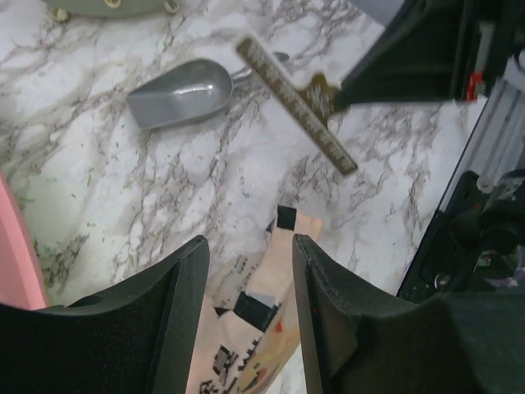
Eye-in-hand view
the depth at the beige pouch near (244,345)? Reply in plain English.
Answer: It's 0.229 metres away.
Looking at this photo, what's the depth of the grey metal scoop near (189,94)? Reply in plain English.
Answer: It's roughly 0.456 metres from the lens.
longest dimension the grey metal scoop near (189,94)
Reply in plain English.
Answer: I'd say 0.137 metres.
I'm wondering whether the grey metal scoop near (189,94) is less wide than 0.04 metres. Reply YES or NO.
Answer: NO
